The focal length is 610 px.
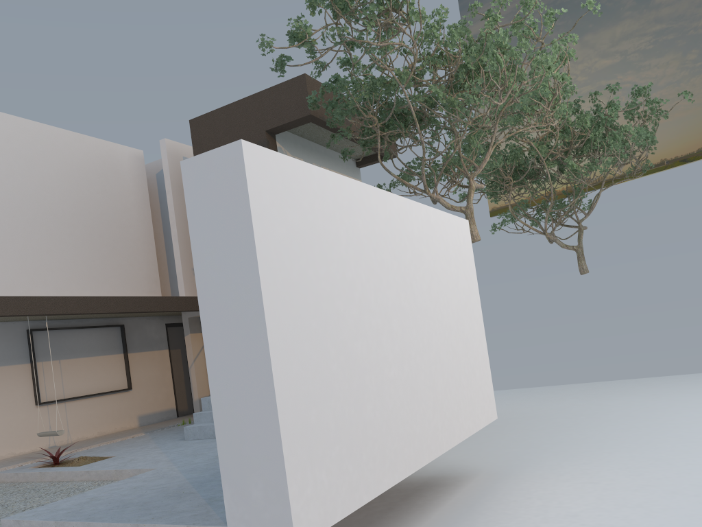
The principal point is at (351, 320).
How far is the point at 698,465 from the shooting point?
627 cm

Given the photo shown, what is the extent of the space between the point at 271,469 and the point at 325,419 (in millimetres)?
532

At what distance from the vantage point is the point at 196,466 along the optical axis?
5.95 meters

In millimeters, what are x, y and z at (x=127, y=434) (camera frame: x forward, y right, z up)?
(10738, -3971, -2019)

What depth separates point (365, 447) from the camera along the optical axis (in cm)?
426

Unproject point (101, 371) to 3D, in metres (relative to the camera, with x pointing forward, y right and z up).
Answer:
(11.38, -4.69, -0.95)

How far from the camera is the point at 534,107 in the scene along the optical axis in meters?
11.7

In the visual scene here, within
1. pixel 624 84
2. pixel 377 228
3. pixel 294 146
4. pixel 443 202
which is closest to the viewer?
pixel 377 228

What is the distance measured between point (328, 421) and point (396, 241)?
1977mm

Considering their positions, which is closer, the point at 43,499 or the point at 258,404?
the point at 258,404

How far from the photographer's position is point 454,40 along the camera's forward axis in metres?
7.53

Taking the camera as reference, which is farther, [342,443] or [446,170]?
[446,170]

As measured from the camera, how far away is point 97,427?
11.1 meters

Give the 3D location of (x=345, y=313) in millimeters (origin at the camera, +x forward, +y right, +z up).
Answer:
(4285, -36, 53)

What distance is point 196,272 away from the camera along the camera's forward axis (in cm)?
370

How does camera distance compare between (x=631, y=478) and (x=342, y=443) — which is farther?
(x=631, y=478)

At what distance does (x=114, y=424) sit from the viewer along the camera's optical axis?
11.5 meters

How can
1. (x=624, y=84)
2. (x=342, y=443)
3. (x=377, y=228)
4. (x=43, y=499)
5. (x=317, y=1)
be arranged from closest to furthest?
1. (x=342, y=443)
2. (x=377, y=228)
3. (x=43, y=499)
4. (x=317, y=1)
5. (x=624, y=84)

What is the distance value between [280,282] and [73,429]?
8.66m

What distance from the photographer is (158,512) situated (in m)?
4.27

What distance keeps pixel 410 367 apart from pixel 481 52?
17.9ft

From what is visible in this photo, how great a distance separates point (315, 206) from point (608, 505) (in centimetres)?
374

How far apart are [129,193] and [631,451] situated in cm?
1047
